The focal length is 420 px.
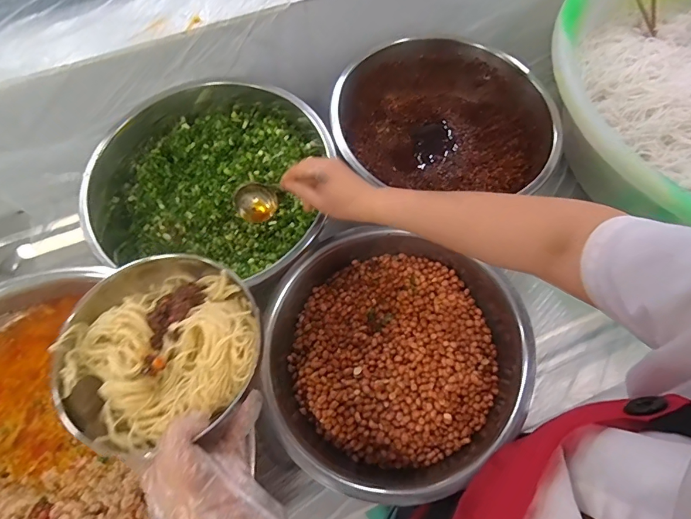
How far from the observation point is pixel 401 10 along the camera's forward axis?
65.9cm

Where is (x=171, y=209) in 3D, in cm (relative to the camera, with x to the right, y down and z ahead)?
(-27.8, -8.2, 67.7)

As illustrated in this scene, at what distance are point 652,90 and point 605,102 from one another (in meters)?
0.064

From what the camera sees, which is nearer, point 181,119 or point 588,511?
point 588,511

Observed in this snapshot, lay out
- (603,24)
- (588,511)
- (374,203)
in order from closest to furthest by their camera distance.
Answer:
(588,511) → (374,203) → (603,24)

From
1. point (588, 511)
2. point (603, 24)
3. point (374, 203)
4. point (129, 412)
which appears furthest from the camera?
point (603, 24)

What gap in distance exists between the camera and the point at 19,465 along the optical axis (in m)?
0.488

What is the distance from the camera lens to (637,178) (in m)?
0.532

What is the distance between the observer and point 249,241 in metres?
0.667

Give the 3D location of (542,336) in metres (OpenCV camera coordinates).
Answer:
(0.311, 0.120, 0.647)

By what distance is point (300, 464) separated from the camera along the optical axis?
0.498 m

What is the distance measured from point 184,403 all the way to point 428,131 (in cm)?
58.5

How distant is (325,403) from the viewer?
565 mm

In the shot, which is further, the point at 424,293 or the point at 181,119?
the point at 181,119

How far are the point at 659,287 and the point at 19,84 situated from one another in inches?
30.54

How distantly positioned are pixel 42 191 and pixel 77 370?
0.497 meters

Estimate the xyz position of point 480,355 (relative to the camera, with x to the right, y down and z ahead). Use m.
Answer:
(0.190, 0.134, 0.577)

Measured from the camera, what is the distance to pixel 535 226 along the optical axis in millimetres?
373

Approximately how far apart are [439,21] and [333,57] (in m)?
0.200

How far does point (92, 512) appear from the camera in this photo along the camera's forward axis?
0.450 metres

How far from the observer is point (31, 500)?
464mm

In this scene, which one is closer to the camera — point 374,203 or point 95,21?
point 374,203

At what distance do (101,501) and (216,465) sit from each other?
220 millimetres
